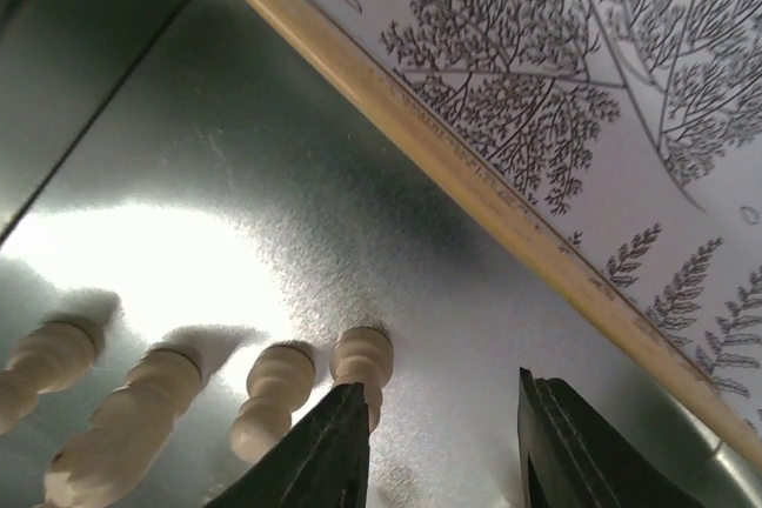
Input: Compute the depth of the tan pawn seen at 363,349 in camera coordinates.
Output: About 12.6 centimeters
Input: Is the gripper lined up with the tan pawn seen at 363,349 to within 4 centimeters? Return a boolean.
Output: True
